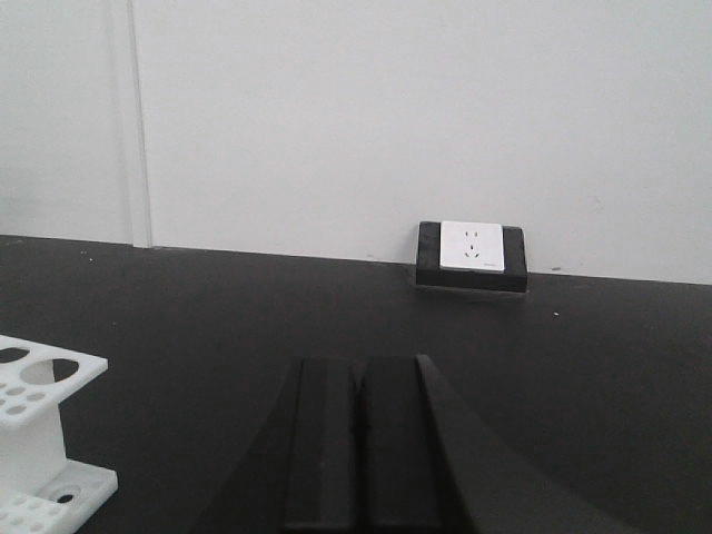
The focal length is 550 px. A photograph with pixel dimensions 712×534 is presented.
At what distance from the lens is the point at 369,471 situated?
8.1cm

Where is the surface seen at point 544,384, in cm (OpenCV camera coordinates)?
(17.4, 12.5, 51.4)

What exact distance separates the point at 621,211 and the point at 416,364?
760 mm

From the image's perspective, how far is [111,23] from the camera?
2.571 ft

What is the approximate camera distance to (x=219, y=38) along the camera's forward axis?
2.543 feet

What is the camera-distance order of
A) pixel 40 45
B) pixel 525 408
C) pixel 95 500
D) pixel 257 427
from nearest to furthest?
pixel 95 500 < pixel 257 427 < pixel 525 408 < pixel 40 45

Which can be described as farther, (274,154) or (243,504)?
(274,154)

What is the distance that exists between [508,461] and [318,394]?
34 mm

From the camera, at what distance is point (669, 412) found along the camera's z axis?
47.6cm

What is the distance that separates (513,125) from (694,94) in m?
0.229

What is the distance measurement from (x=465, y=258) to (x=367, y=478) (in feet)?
2.244

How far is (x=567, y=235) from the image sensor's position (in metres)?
0.795

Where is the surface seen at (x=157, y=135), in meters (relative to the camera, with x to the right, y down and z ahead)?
(-0.298, -0.172, 0.826)

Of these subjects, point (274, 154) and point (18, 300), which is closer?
point (18, 300)

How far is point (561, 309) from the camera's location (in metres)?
0.682

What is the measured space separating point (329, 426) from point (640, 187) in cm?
79.0

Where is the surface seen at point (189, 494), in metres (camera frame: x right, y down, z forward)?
(-0.109, 0.160, 0.363)

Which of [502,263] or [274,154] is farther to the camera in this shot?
[274,154]

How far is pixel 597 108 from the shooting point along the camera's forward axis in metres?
0.742

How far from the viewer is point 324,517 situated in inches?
2.72

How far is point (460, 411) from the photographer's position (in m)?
0.094

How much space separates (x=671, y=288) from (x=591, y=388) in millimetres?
350

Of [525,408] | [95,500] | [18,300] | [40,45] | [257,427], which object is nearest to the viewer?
[95,500]
